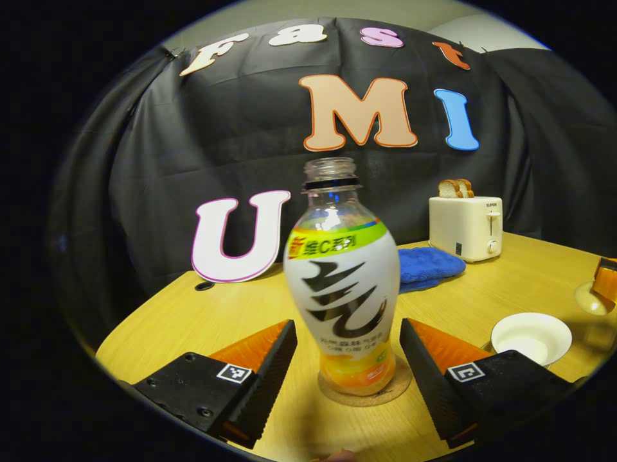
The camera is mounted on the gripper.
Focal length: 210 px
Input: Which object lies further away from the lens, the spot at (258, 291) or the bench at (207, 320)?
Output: the spot at (258, 291)
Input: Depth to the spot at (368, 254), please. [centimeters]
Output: approximately 8.5 centimeters
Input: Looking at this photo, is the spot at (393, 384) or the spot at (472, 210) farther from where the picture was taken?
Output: the spot at (472, 210)
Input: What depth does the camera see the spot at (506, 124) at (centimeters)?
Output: approximately 41.2 centimeters
